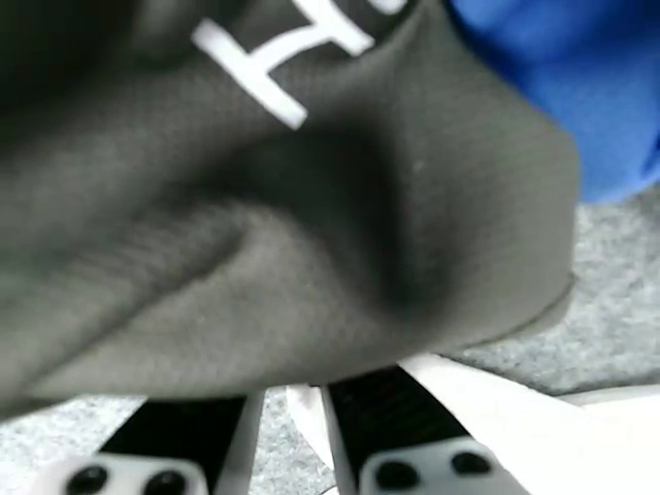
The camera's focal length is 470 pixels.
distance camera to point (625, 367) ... 12.5 centimetres
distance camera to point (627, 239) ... 10.0 centimetres
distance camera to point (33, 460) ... 15.4 centimetres
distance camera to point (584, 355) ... 12.2 centimetres
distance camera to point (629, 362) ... 12.3 centimetres
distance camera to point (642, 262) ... 10.4 centimetres
